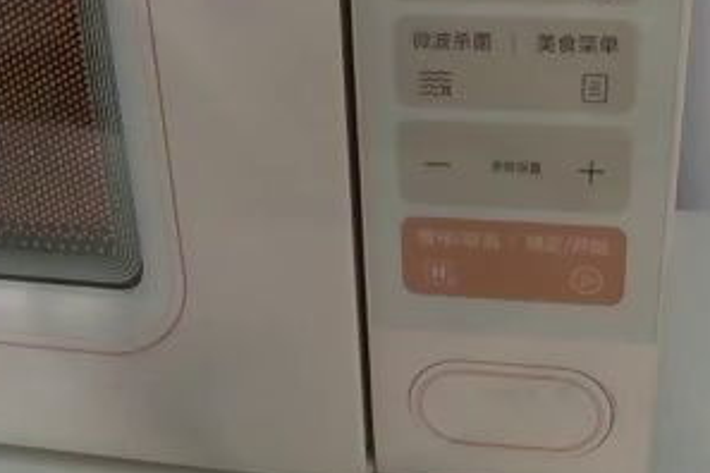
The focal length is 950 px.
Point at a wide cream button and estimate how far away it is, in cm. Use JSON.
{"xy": [512, 409], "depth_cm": 26.6}
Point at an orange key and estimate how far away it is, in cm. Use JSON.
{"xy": [512, 261], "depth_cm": 24.7}
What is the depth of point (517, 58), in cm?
22.5
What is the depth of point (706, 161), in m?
0.56
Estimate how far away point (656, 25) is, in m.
0.22
